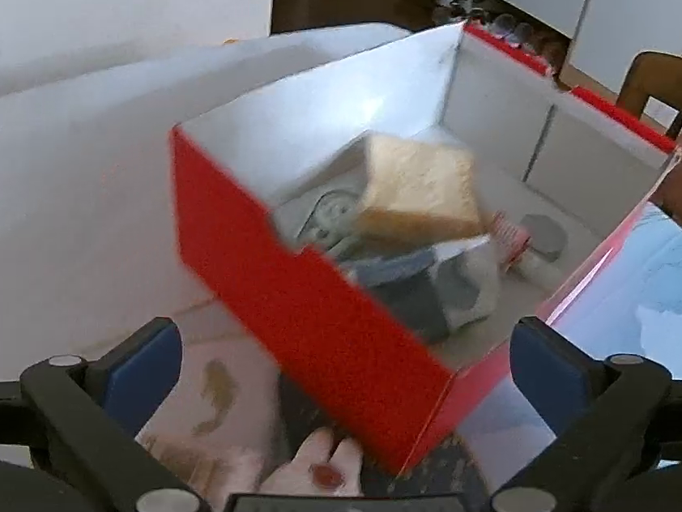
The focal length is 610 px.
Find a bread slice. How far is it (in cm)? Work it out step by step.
Location: (418, 198)
Endpoints: (366, 186), (475, 198)
Size in the image = sqrt((475 - 366)^2 + (198 - 186)^2) = 110 px
Physical size: about 7.5 cm
Distance from the camera = focal length * physical size / size in the image = 610 * 7.5 / 110 = 41.6 cm
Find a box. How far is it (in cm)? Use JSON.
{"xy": [562, 155], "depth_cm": 45.5}
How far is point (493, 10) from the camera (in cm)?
242.0
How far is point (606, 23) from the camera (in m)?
1.952
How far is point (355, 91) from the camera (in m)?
0.430
